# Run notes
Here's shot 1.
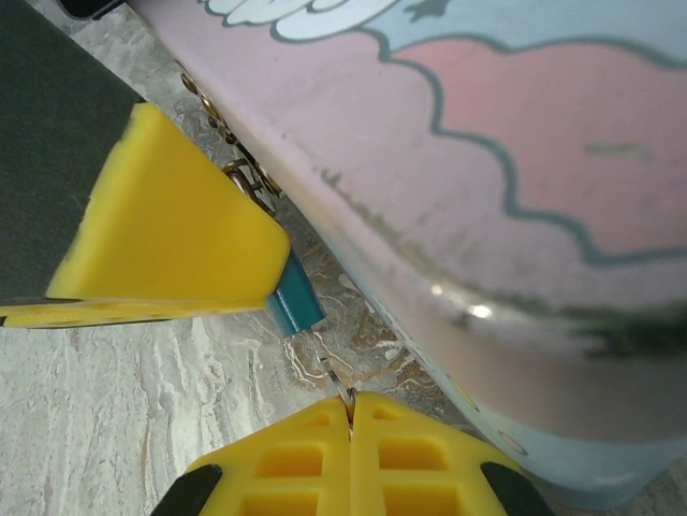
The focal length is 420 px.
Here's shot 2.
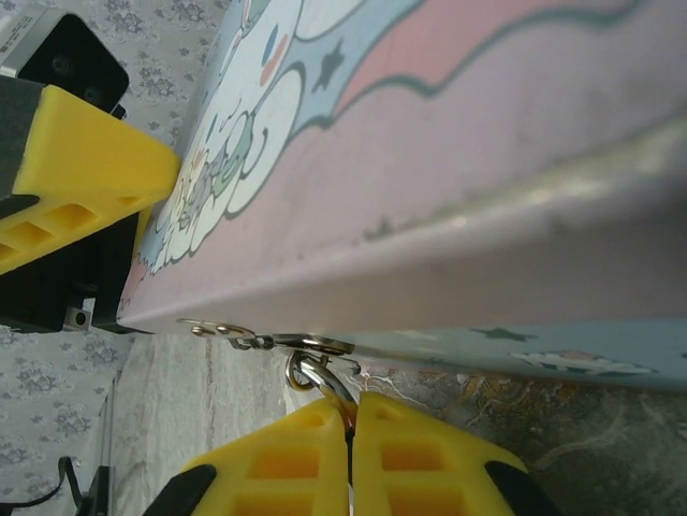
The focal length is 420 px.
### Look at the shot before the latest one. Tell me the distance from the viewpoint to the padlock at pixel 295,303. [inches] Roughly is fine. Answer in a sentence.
It's roughly 3 in from the lens.

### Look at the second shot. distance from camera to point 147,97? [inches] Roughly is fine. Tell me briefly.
23 in.

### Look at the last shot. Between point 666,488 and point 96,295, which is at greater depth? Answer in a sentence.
Point 96,295 is the farther one.

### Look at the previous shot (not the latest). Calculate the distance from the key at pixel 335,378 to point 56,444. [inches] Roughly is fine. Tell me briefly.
Just about 6 in.

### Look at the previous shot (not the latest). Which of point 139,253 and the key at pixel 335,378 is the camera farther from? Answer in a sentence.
That's the key at pixel 335,378.

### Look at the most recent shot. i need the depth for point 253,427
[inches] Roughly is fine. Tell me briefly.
8 in from the camera.

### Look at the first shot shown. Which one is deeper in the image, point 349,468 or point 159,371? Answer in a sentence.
Point 159,371 is the more distant one.

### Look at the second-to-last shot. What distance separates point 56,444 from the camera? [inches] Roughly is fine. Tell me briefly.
Approximately 7 in.

